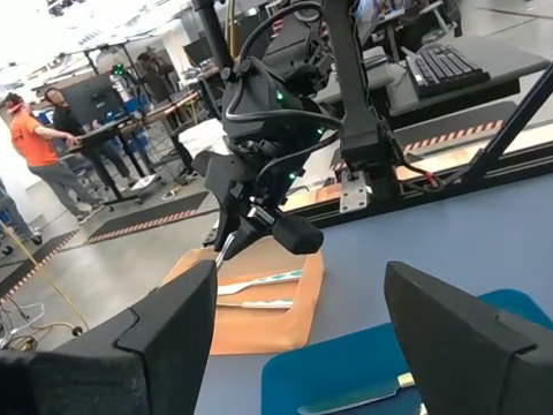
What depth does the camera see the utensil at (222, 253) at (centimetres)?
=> 46.7 centimetres.
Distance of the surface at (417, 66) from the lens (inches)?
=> 44.3 inches.
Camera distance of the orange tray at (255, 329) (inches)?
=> 19.1 inches.
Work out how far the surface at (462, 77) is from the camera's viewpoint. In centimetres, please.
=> 90.1 centimetres.
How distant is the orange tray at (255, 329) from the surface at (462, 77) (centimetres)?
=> 78.6 centimetres.
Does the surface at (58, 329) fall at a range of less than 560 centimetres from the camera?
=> Yes.
